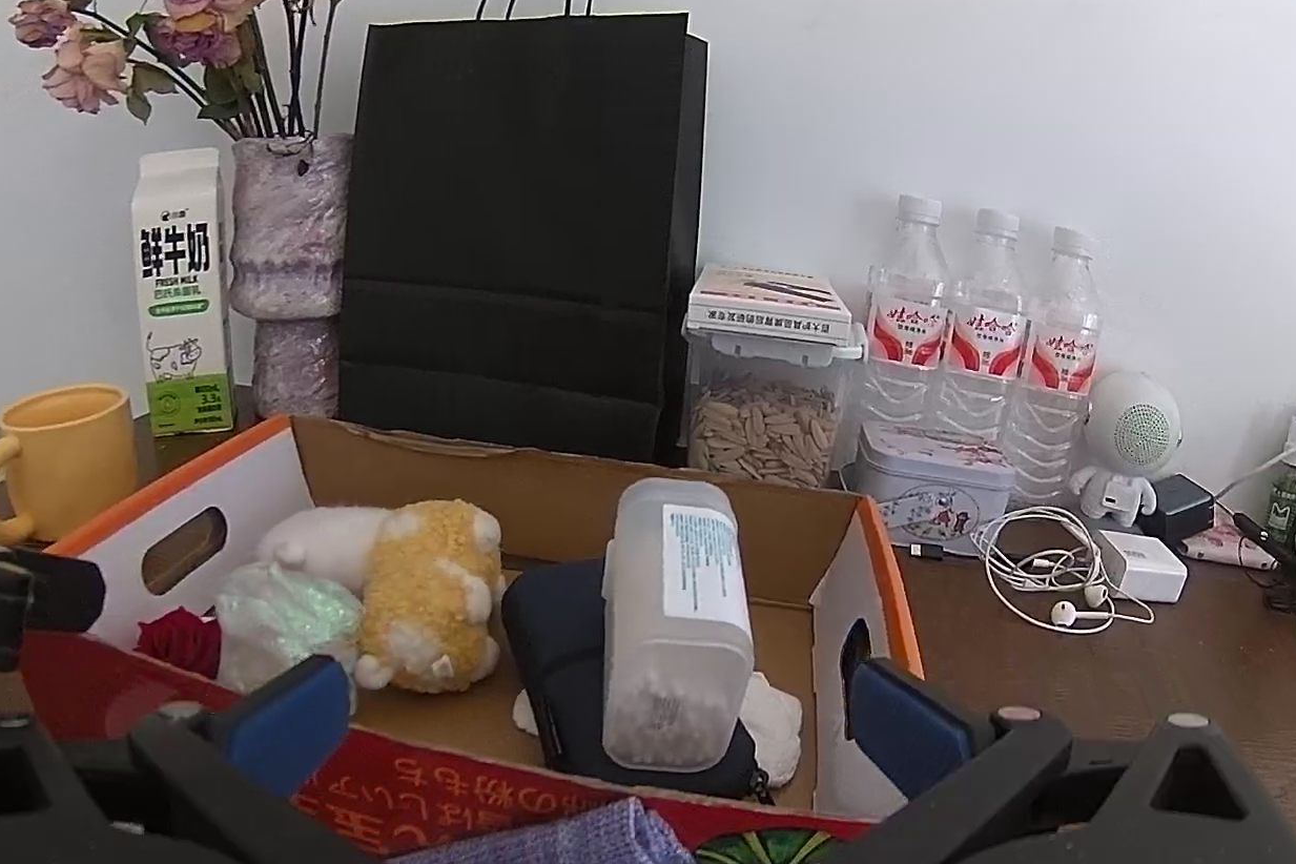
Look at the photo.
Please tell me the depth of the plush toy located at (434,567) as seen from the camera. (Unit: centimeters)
It's roughly 31.6 cm from the lens.

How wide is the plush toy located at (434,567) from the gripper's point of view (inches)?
It measures about 2.2 in.

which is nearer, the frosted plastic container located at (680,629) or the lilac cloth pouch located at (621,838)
That would be the lilac cloth pouch.

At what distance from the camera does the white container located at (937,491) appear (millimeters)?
It's about 476 mm away.

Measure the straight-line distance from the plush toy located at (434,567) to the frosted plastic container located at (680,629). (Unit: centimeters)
About 13.4 cm apart.

